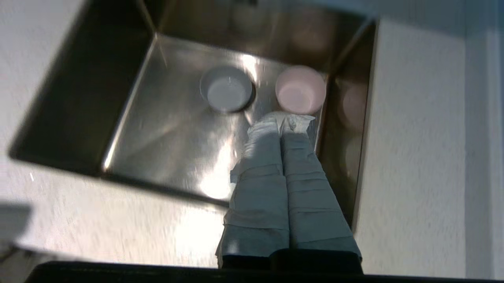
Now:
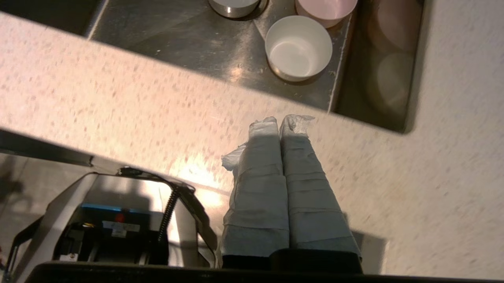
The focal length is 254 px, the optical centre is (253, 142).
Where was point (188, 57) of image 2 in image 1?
[194, 149]
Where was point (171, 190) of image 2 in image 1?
hidden
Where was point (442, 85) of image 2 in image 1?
[374, 196]
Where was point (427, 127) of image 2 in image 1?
[365, 229]
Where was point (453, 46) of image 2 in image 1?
[381, 165]
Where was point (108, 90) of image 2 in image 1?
[147, 225]
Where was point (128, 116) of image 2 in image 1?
[162, 243]
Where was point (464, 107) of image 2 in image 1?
[391, 211]
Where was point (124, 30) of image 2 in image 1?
[141, 129]
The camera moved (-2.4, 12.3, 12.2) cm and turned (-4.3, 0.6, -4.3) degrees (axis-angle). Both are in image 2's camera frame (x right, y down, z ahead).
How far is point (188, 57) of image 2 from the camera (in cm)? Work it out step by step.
Same point in image 1: (194, 149)
Lens distortion: small
Corrected for the turn = (194, 149) rotated by (4.3, -0.6, 4.3) degrees = (191, 125)
Disparity in y = 125 − 57 = 68 px
Pixels from centre = 125 − 142 = -17 px
Depth = (focal length × move down − pixels from centre × move ahead) ÷ disparity = (254 × 12.3 − (-17) × 12.2) ÷ 68 = (3124.2 − (-207.4)) ÷ 68 = 3331.6 ÷ 68 = 49.0 cm
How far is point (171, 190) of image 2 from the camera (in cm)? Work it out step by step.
Same point in image 1: hidden, so can't triangulate
Depth ≈ 78.9 cm
